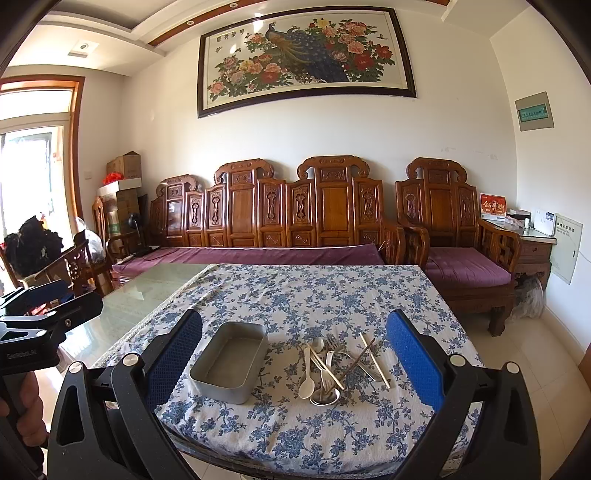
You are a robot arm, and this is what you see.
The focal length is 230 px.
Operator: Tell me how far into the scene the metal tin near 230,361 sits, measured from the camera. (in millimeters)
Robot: 475
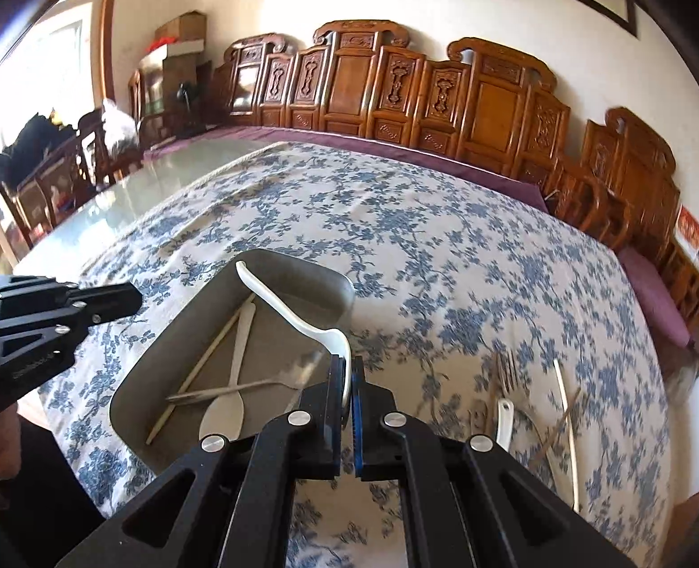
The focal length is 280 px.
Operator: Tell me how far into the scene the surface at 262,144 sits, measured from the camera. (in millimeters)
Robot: 703
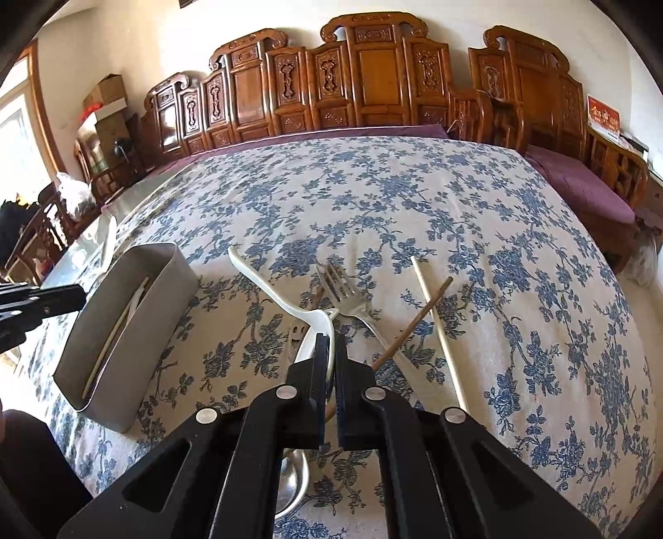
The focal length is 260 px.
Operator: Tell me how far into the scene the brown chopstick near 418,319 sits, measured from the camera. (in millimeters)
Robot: 188
